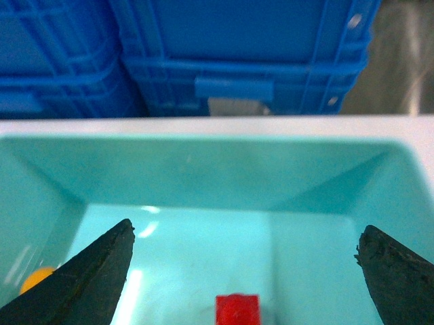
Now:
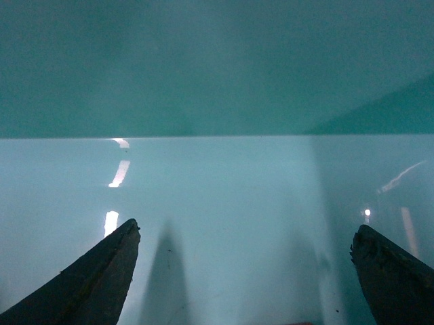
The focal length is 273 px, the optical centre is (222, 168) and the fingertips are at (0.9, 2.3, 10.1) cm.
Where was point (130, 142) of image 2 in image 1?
[158, 210]
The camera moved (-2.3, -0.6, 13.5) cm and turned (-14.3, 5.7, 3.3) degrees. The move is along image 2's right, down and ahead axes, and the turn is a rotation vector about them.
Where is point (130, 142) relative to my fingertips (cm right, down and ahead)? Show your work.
Match in image 1: (158, 210)
Lens distortion: small
With the camera's turn undone = (158, 210) rotated by (14.3, -5.7, -3.3) degrees = (130, 146)
Parallax in y = 146 - 142 = 4 px, too small to triangulate
Depth ~ 13.9 cm
Right of the camera = (x - centre x) * depth / focal length = (130 - 222) * 13.9 / 273 = -4.7 cm
Down from the camera = (y - centre y) * depth / focal length = (142 - 168) * 13.9 / 273 = -1.3 cm
Offset = (right, down, depth) - fingertips = (-4.7, -1.3, 13.9) - (0.9, 2.3, 10.1) = (-5.6, -3.6, 3.8) cm
If I closed now, would that point be between the fingertips? no
